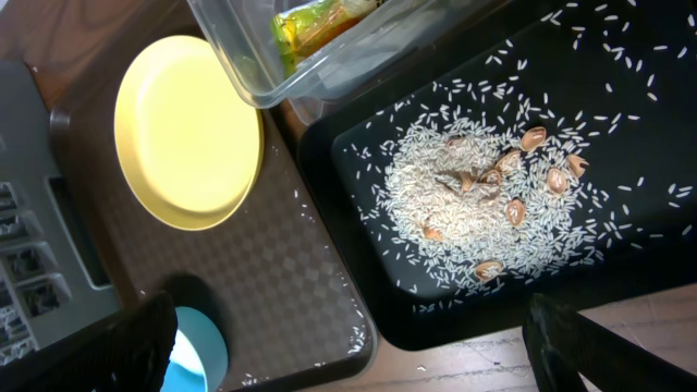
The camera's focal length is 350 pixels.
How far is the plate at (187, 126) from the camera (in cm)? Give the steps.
Actual size ≈ 18.1 cm
Opposite edges: (132, 64), (235, 208)
Size in pixels = sqrt((235 - 132)^2 + (208 - 64)^2) = 177 px
Depth = focal length * actual size / size in pixels = 350 * 18.1 / 177 = 35.8 cm
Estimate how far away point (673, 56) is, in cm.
20.8
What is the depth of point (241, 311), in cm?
36.9
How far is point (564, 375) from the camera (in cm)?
8.2
